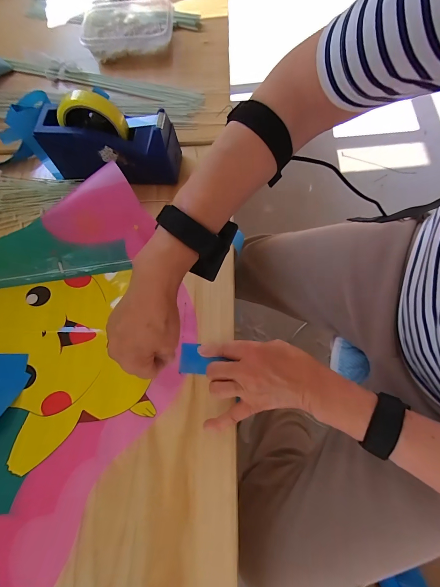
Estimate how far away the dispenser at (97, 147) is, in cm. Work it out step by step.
Endpoints: (34, 138), (180, 146)
True span ≈ 23.1 cm
Apparent span = √((180 − 34)² + (146 − 138)²) = 146 px
Focal length ≈ 280 px
Distance from the camera = focal length × true span / apparent span = 280 × 23.1 / 146 = 44.3 cm
